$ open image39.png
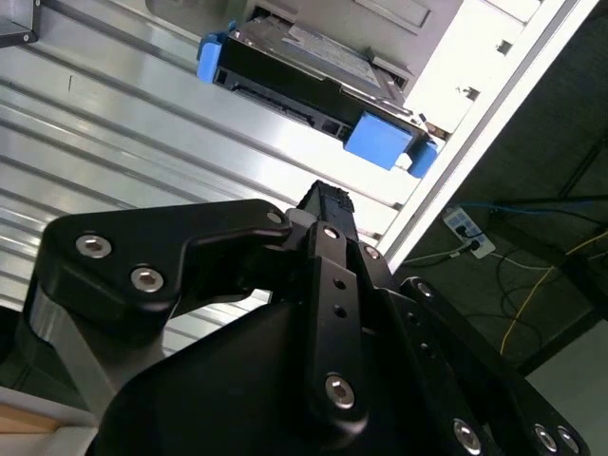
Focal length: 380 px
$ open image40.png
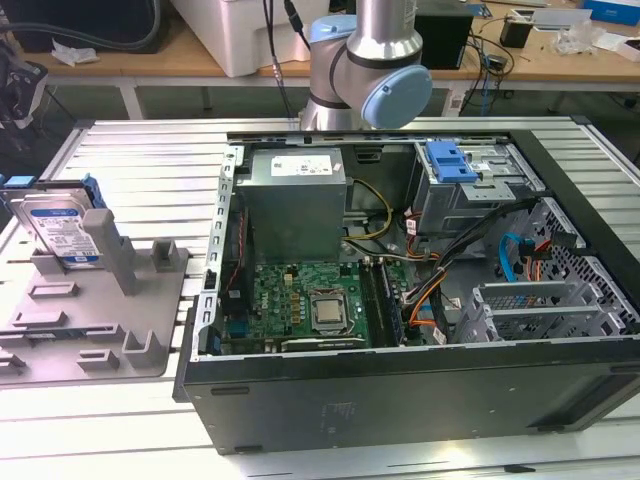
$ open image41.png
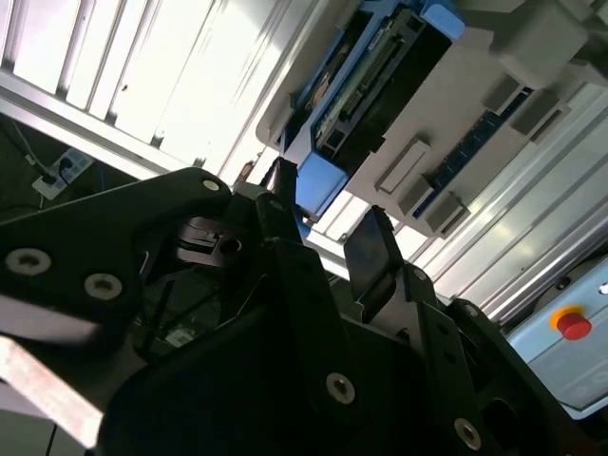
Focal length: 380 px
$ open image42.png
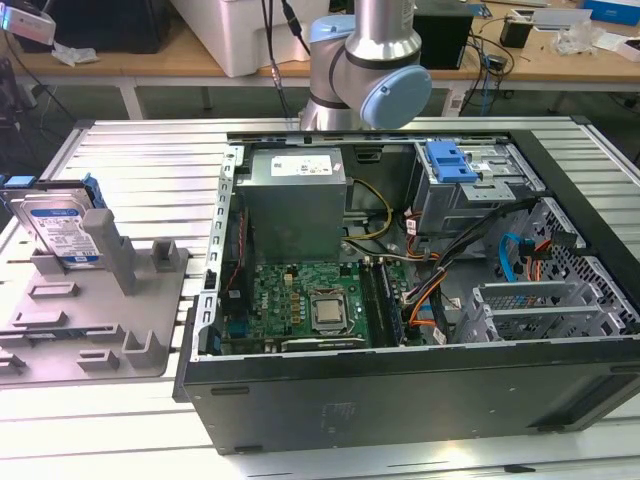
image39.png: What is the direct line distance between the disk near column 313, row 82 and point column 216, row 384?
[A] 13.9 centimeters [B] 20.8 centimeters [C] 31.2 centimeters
[A] 13.9 centimeters
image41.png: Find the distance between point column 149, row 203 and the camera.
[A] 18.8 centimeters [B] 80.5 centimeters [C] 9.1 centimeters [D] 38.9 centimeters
[C] 9.1 centimeters
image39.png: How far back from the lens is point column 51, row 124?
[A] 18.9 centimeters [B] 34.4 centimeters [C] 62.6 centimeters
[B] 34.4 centimeters
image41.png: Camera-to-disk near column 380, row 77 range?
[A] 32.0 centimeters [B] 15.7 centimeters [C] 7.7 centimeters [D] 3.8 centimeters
[B] 15.7 centimeters
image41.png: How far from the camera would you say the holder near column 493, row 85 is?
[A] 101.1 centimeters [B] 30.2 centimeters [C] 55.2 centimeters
[B] 30.2 centimeters
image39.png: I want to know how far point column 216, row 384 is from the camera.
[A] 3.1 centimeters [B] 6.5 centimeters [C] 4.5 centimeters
[B] 6.5 centimeters
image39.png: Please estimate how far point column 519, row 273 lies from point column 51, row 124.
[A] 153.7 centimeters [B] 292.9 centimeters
[A] 153.7 centimeters
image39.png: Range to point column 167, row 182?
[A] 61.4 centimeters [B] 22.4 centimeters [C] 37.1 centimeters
[C] 37.1 centimeters
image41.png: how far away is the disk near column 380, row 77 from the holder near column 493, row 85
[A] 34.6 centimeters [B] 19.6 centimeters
[B] 19.6 centimeters
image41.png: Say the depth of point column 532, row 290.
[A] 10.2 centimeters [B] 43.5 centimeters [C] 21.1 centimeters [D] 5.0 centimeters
[B] 43.5 centimeters
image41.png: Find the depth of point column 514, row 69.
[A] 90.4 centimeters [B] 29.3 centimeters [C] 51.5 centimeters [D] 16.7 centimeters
[D] 16.7 centimeters
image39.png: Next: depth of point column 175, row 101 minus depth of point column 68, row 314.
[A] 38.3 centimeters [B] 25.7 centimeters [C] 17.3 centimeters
[B] 25.7 centimeters
